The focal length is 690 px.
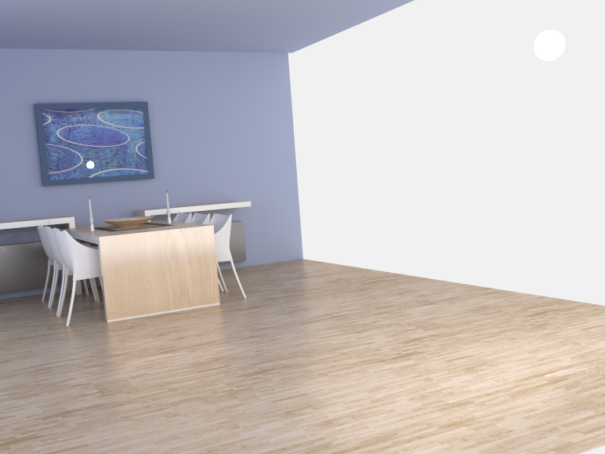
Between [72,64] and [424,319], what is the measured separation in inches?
201

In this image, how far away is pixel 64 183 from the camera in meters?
7.75

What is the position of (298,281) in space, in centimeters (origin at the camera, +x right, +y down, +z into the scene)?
(-5, 57, 730)

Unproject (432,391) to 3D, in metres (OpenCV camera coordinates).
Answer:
(0.64, 0.80, 3.39)

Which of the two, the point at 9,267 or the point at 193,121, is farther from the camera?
the point at 193,121

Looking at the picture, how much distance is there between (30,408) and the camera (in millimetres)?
3579

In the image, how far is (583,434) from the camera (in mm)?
2736

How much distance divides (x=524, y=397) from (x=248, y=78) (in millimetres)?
6431

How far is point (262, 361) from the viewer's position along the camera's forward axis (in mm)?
4165

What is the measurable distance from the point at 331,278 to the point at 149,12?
3.17 m

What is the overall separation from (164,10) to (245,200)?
2.99 meters

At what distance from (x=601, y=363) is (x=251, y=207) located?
5761 millimetres

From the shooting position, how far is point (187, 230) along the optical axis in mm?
6065

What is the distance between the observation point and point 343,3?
21.8ft

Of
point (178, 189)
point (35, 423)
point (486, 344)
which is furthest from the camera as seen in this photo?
point (178, 189)

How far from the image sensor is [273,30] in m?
7.64

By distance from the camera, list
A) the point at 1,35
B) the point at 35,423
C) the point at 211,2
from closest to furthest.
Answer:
the point at 35,423, the point at 211,2, the point at 1,35

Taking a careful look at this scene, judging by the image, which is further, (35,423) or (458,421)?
(35,423)

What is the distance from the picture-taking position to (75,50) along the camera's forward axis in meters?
7.83

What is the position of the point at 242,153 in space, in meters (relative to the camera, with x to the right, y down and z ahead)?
(-0.76, -0.93, 8.79)

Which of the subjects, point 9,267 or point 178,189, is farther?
point 178,189

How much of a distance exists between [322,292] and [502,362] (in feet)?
9.40

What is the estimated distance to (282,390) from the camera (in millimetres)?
3568
